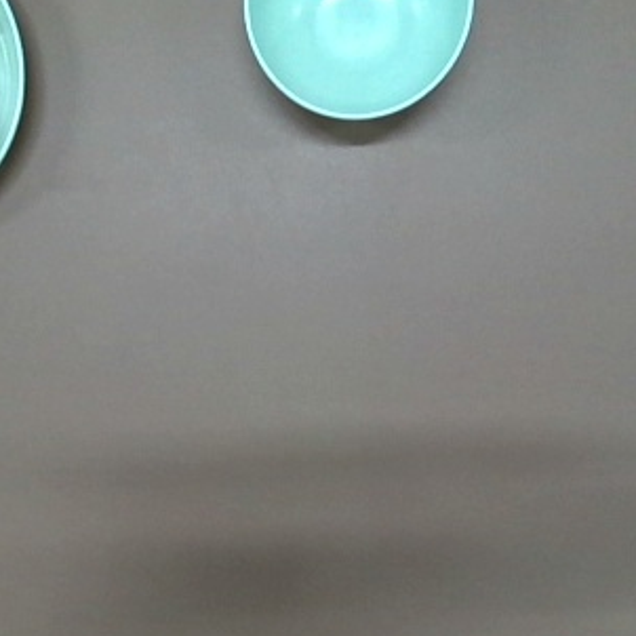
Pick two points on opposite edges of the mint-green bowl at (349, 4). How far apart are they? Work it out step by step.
Real size ≈ 13.7 cm
Opposite edges: (245, 4), (472, 4)
Size in pixels = 472 - 245 = 227 px
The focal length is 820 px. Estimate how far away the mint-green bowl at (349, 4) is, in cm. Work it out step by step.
Distance from the camera = focal length · real size / size in pixels = 820 · 13.7 / 227 = 49.5 cm
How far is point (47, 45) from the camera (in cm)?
54.1
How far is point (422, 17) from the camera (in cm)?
51.2
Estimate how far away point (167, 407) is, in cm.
57.7
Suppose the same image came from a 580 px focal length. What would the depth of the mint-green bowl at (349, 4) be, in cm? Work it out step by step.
Distance from the camera = focal length · real size / size in pixels = 580 · 13.7 / 227 = 35.0 cm
